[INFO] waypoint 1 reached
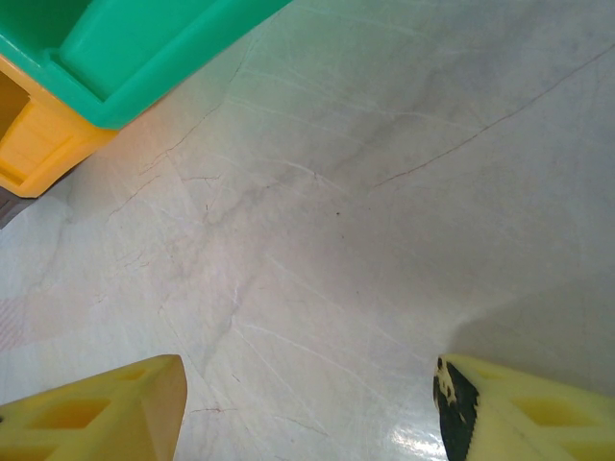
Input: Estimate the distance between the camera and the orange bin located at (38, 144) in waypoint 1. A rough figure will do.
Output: I'd estimate 7 inches.
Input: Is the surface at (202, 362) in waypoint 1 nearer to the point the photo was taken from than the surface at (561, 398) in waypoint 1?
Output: nope
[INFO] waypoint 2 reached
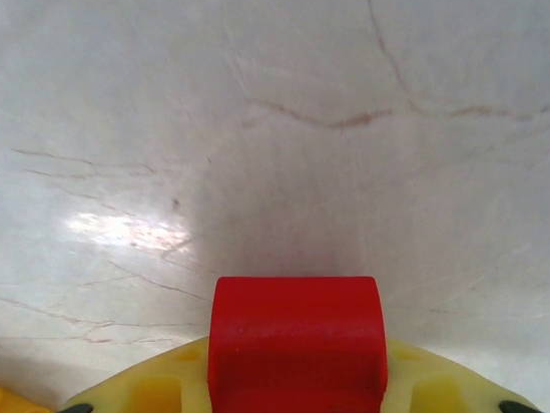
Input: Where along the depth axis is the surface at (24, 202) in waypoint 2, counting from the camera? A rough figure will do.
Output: Approximately 4 inches.
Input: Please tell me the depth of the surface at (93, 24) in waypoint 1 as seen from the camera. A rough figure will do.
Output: Its depth is about 4 inches.
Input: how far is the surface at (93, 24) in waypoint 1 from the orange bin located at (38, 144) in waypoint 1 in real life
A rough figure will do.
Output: I get 4 inches.
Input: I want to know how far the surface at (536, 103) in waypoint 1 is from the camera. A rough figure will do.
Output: Somewhere near 3 inches.
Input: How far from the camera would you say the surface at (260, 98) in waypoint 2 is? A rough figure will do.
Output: Roughly 3 inches.
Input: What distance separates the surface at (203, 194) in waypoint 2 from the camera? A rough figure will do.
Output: I'd say 4 inches.
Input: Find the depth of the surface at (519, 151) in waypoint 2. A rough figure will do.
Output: Depth: 3 inches.
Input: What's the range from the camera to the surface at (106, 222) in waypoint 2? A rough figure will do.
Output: Roughly 4 inches.
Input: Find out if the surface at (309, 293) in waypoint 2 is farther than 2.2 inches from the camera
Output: yep
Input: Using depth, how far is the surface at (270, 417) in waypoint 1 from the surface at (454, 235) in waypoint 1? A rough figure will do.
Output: roughly 4 inches
